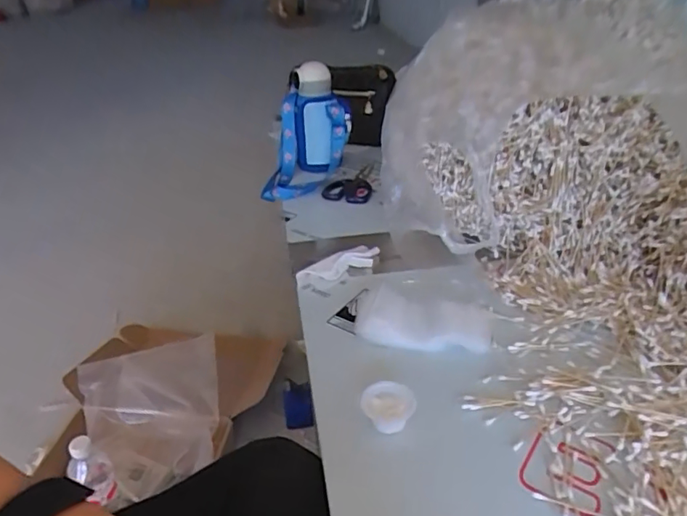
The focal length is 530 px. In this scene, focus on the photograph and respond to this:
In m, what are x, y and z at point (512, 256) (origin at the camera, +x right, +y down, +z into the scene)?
(0.249, -0.002, 0.777)

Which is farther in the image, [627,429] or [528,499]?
[627,429]

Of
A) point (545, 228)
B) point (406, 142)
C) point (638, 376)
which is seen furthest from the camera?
point (406, 142)

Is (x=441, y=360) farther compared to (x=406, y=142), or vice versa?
(x=406, y=142)

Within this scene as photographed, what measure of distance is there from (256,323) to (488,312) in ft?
2.681

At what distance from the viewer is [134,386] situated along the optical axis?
1.058 meters

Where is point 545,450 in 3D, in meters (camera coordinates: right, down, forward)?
(0.191, 0.182, 0.500)

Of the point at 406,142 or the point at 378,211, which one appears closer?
the point at 406,142

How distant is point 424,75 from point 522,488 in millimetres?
636

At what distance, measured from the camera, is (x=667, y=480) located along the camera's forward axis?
470mm

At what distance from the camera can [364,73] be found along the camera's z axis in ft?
3.716

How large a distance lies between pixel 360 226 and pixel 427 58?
0.292 meters

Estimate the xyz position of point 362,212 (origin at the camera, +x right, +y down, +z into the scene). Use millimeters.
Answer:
(33, -82, 951)

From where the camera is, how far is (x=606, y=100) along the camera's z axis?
0.707 meters

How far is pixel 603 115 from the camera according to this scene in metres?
0.724

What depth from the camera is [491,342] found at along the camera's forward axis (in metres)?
0.629

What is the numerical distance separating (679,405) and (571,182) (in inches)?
12.63

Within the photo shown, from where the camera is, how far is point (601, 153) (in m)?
0.714

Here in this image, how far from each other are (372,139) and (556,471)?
0.836 meters

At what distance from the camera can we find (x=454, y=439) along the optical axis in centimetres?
52.1

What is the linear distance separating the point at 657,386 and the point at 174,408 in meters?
0.840

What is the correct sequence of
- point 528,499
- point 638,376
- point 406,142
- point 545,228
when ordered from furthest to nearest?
point 406,142
point 545,228
point 638,376
point 528,499

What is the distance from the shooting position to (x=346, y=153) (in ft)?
4.012
